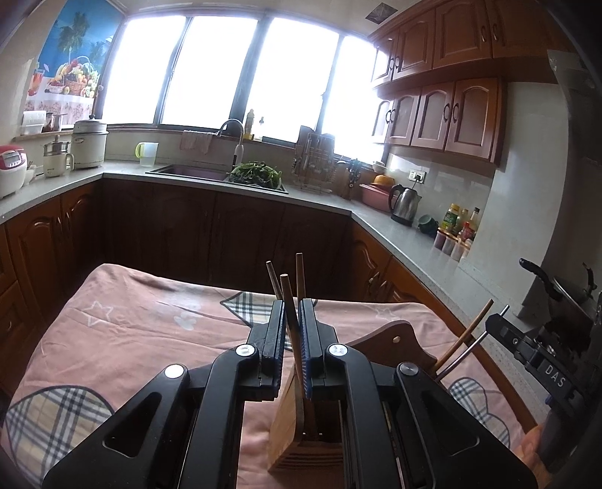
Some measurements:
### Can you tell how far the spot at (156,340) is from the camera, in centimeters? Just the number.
27.9

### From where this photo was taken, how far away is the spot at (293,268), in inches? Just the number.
52.6

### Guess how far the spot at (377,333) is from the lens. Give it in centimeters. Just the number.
15.9

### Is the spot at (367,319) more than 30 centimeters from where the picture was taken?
Yes

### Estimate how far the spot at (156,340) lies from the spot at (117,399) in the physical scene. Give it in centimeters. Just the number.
11.6

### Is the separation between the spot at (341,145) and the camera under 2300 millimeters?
Yes

